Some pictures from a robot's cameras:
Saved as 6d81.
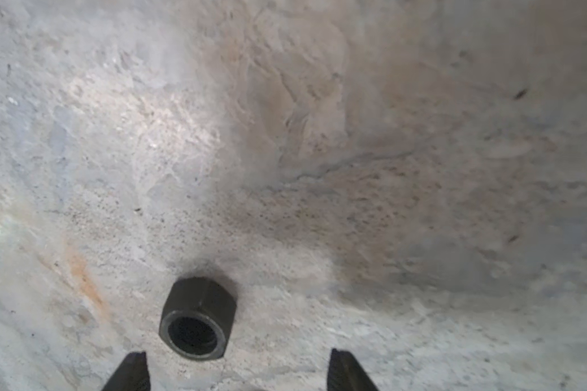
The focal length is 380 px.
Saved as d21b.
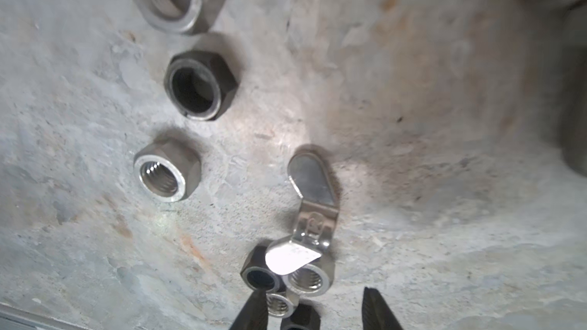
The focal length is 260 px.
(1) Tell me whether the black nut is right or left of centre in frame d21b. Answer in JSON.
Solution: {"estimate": "left"}
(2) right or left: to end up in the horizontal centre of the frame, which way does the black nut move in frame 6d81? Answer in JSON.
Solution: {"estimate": "right"}
